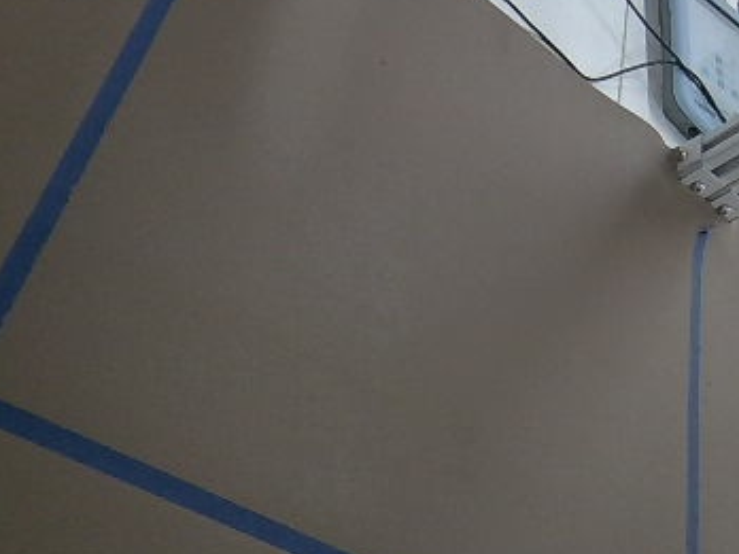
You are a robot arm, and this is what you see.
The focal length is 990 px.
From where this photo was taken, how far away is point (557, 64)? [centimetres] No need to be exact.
68 centimetres.
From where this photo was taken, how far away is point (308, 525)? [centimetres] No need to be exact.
42 centimetres.
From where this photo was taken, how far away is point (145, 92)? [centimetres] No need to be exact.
46 centimetres.
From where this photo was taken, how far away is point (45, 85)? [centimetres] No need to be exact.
43 centimetres.
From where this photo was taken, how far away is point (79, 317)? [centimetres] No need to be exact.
40 centimetres.
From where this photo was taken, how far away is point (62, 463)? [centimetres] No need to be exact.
37 centimetres.
